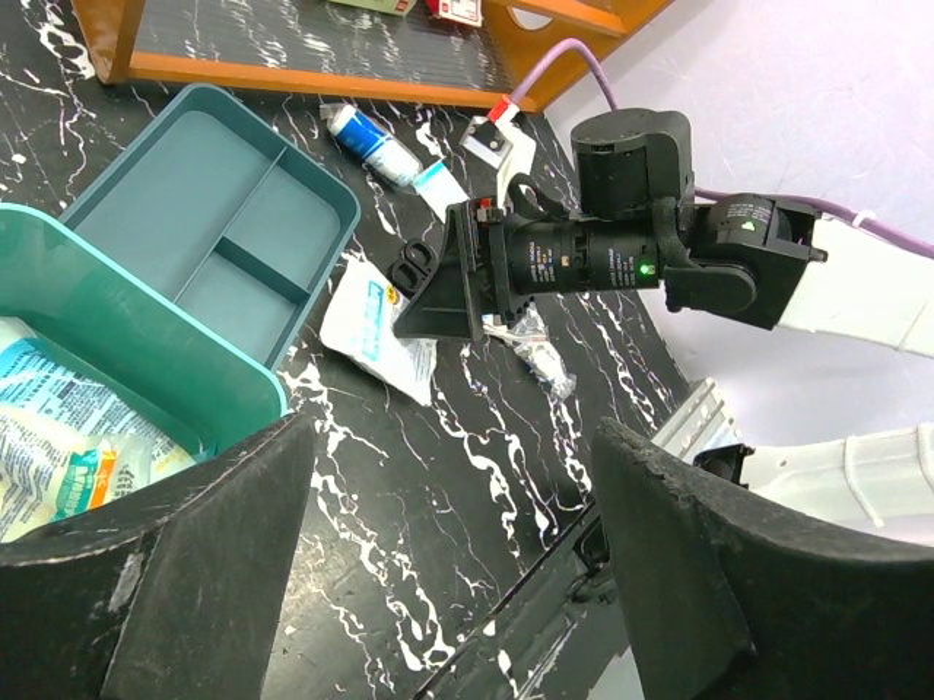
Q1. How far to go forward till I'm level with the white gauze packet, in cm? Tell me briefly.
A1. 23.4 cm forward.

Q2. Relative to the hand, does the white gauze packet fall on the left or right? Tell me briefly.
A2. Confirmed: left.

